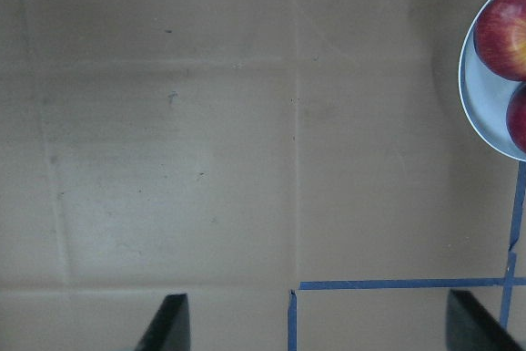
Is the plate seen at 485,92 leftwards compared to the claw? No.
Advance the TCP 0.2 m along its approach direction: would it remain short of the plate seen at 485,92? Yes.
